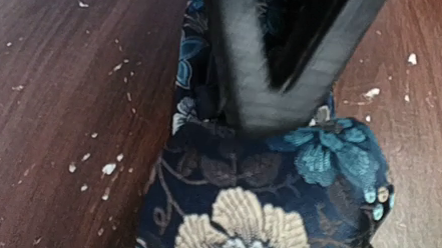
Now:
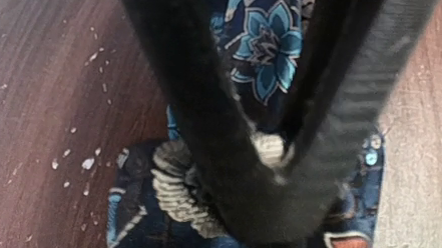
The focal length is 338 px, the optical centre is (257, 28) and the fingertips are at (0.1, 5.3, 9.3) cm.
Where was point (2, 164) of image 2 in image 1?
[12, 164]
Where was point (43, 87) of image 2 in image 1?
[63, 92]
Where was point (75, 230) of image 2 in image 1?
[91, 235]
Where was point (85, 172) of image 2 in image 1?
[105, 177]
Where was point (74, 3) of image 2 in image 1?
[98, 16]
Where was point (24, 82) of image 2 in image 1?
[42, 85]
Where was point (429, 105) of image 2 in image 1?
[437, 126]
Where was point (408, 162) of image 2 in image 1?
[421, 176]
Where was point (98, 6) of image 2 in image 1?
[123, 21]
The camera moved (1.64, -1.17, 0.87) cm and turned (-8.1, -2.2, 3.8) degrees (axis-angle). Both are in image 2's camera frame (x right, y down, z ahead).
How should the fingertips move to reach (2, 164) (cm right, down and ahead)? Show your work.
Match in image 1: (12, 164)
Lens distortion: too large to triangulate
Depth by eye ≈ 10.8 cm
Right of the camera ≈ -11.0 cm
Down from the camera ≈ 5.9 cm
From the fingertips = (right, down, depth) - fingertips = (-11.0, 5.9, 10.8) - (0.1, 5.3, 9.3) = (-11.1, 0.6, 1.5) cm
Between the fingers? no
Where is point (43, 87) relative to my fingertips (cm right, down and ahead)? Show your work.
Match in image 1: (63, 92)
Lens distortion: too large to triangulate
Depth by eye ≈ 13.1 cm
Right of the camera ≈ -9.8 cm
Down from the camera ≈ 2.7 cm
From the fingertips = (right, down, depth) - fingertips = (-9.8, 2.7, 13.1) - (0.1, 5.3, 9.3) = (-9.9, -2.6, 3.8) cm
Between the fingers? no
